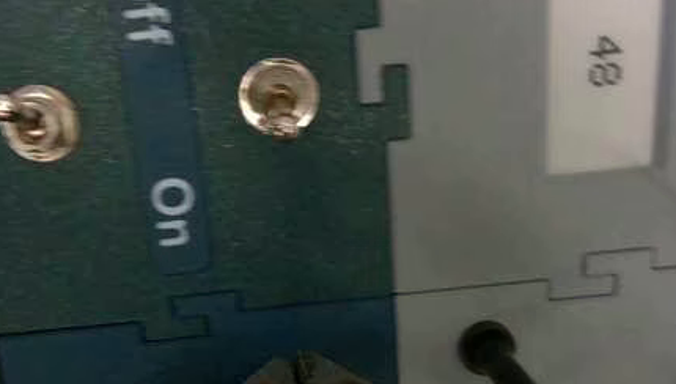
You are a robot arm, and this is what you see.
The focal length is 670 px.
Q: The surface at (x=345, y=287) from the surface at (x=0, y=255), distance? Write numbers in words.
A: Eighty-two millimetres.
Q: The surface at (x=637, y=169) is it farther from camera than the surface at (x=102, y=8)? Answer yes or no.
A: Yes.
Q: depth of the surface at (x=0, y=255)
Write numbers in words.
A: One hundred forty-nine millimetres.
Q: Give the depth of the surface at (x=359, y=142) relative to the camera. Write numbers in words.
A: One hundred fifty-four millimetres.
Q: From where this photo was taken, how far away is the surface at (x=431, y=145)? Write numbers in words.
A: One hundred fifty-seven millimetres.
